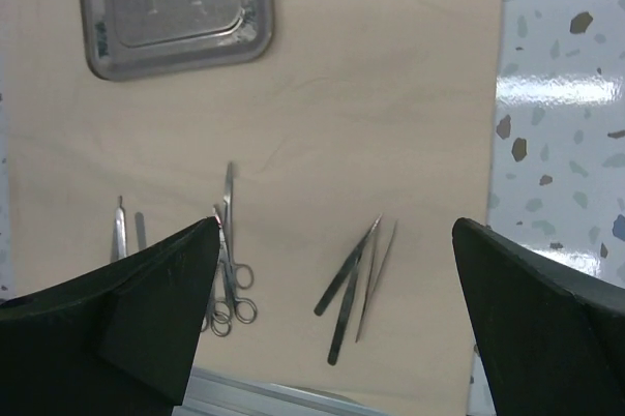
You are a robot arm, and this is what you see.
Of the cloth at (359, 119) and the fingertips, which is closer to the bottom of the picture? the fingertips
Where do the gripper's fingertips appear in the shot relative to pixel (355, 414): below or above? above
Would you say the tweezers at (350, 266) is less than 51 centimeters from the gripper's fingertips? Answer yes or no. yes
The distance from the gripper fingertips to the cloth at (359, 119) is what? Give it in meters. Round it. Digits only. 0.25
